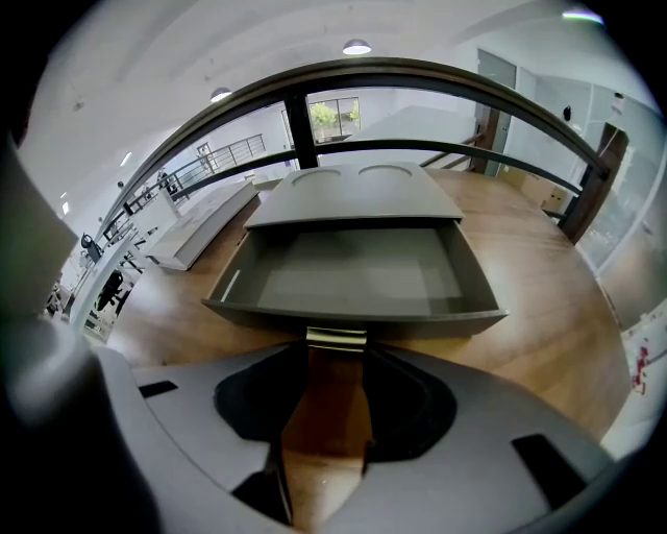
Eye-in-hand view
What's the length of the vector from the box located at column 354, row 198 to the spot at column 227, row 252? (in mm)
Answer: Approx. 215 mm
What is the distance between the camera and the drawer located at column 354, row 276? (in mm)
Answer: Approx. 159 mm
The spot at column 329, row 188 is how far from the camera? (in mm)
Answer: Approx. 199 mm
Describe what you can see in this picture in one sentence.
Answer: A gripper faces a grey box-like unit with its drawer pulled out and a gold-coloured handle, resting on a wooden surface with a dark railing behind it in a bright white indoor space.
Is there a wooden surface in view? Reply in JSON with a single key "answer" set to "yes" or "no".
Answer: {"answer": "yes"}
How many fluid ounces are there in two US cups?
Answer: 16 fluid ounces
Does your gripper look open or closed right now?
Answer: Your view shows the gripper's fingers apart, so it looks open.
